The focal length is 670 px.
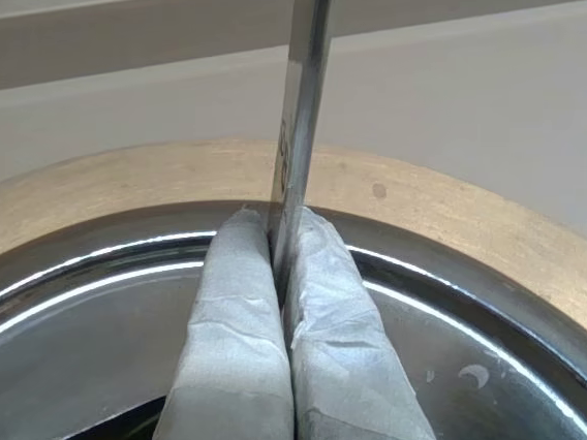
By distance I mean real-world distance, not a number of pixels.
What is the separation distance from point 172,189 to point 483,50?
132mm

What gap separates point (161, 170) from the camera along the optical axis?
0.659 feet

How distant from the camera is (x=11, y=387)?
0.161m

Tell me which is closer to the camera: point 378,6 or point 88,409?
point 88,409

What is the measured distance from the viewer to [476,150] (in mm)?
232

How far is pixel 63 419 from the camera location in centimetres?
15.9

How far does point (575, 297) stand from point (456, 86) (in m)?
0.094

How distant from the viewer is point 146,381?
166mm

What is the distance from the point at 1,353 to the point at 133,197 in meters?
0.058

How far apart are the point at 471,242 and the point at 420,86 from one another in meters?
0.077

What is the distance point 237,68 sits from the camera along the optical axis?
24.8 cm

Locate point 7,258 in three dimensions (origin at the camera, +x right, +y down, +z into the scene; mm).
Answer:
(-79, 10, 178)

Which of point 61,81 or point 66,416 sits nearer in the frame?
point 66,416

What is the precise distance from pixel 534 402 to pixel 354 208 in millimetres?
68

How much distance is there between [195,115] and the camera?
22.9 centimetres

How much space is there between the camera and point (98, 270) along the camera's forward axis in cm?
18.4

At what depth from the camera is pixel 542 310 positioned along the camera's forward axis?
18.2 cm

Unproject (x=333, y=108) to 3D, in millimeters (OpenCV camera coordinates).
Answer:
(13, -38, 239)

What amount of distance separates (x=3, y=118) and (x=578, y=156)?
190 millimetres

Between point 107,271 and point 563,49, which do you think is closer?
point 107,271

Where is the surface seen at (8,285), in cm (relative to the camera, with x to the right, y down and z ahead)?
(-7.8, 1.8, 17.5)
